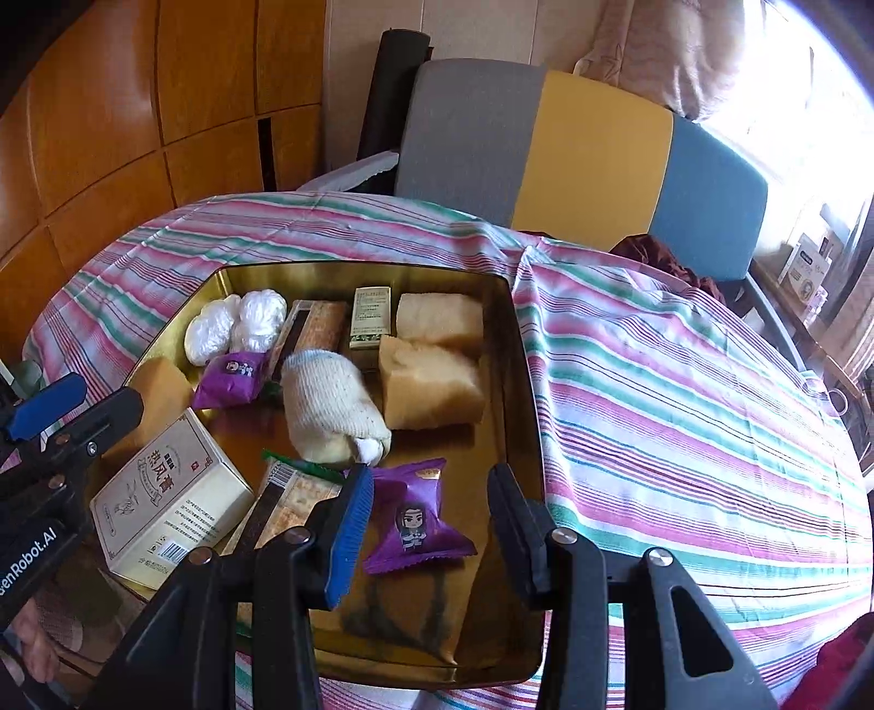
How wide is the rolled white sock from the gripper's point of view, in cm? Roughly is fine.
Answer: 5
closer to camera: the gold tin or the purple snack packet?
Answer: purple snack packet
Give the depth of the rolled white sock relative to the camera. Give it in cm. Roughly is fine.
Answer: 18
